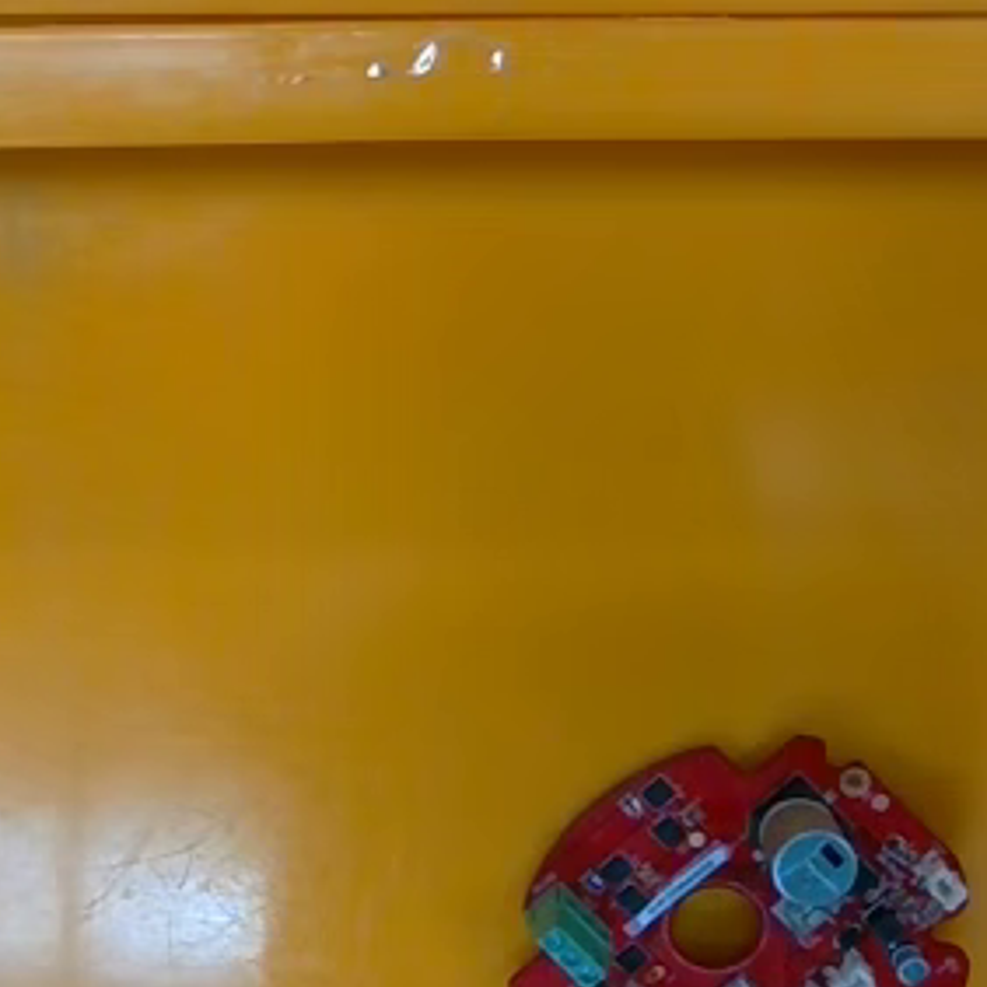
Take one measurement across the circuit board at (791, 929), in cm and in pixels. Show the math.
Real span ~ 9.0 cm
Endpoints: (526, 960), (964, 909)
Span in pixels = sqrt((964 - 526)**2 + (960 - 909)**2) = 441 px
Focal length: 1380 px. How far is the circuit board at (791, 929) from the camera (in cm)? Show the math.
Depth = focal length * real span / span in pixels = 1380 * 9.0 / 441 = 28.2 cm
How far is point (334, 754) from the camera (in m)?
0.276
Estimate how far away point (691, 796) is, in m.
0.278
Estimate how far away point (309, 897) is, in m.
0.286
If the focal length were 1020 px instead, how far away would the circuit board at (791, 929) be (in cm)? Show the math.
Depth = focal length * real span / span in pixels = 1020 * 9.0 / 441 = 20.8 cm
